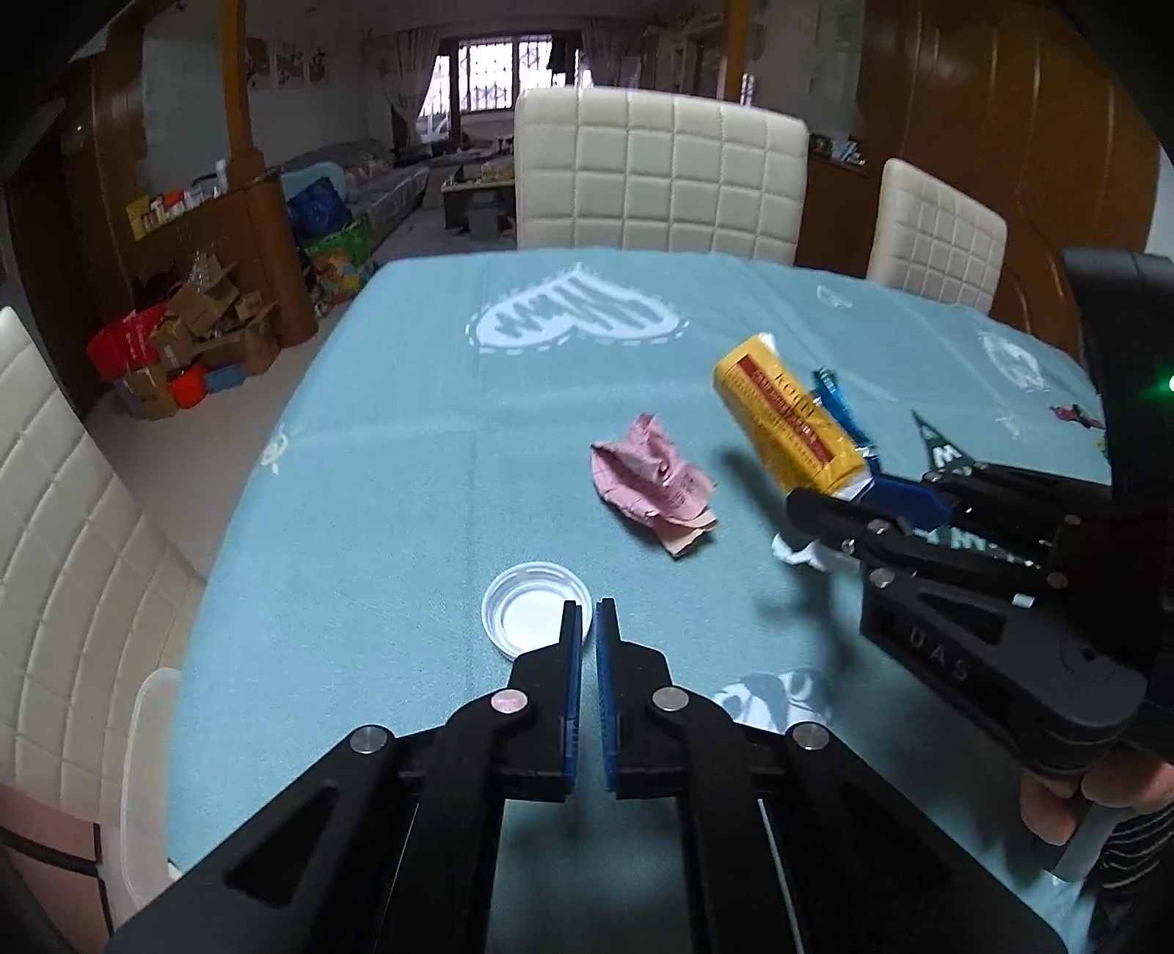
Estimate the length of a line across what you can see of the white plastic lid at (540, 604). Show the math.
True size ≈ 4.1 cm
Opposite edges: (482, 620), (588, 591)
Size in the image = √((588 - 482)² + (620 - 591)²) = 110 px
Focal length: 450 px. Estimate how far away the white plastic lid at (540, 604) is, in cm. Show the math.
Distance = focal length × true size / size in the image = 450 × 4.1 / 110 = 16.8 cm
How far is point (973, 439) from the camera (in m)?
0.260
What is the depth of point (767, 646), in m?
0.161
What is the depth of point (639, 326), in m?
0.313
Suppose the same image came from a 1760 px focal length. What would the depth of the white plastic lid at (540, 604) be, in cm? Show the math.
Distance = focal length × true size / size in the image = 1760 × 4.1 / 110 = 65.6 cm
